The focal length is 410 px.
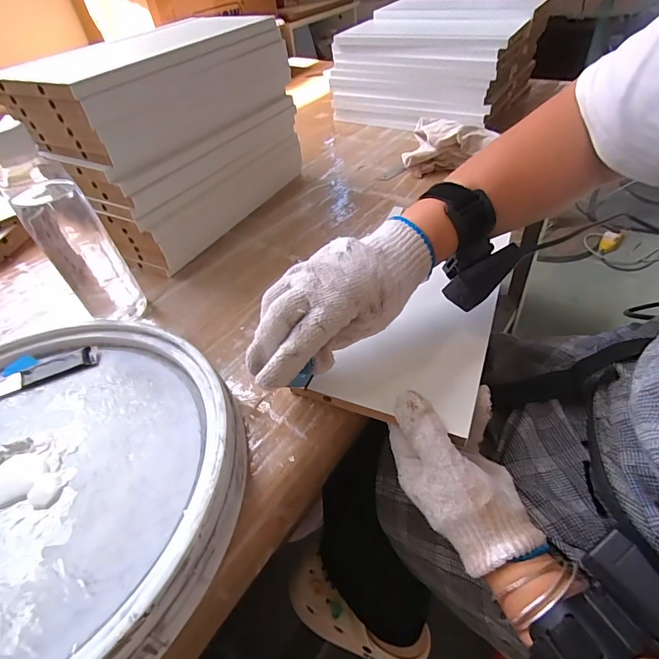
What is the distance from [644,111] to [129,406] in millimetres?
415

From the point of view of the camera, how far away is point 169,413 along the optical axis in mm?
311

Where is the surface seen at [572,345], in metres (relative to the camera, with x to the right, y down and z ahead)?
(0.260, 0.017, 0.430)

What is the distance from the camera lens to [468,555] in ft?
0.872

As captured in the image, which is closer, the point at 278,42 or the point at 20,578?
the point at 20,578

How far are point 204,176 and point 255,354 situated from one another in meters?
0.294

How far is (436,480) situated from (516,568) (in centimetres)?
6.8

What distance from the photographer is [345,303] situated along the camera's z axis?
0.272 metres

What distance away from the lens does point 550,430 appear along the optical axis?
35.2 cm

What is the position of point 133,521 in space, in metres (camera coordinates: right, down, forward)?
(-0.121, 0.119, 0.254)

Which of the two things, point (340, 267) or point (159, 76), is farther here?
point (159, 76)

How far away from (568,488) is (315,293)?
0.811ft

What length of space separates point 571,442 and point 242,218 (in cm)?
46.3

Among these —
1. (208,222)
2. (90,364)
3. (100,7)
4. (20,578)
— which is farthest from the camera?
(100,7)

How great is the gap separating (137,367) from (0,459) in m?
0.108

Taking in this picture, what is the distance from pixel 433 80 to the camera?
68.8 centimetres

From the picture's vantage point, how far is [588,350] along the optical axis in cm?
41.7

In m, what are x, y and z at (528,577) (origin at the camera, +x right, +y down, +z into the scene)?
(0.122, 0.152, 0.246)

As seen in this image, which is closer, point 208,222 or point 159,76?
point 159,76

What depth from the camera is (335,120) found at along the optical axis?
0.840 m

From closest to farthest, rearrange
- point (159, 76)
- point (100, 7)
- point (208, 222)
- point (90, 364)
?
point (90, 364) < point (159, 76) < point (208, 222) < point (100, 7)

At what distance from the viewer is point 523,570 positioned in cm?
24.8

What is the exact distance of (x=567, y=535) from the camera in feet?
0.932
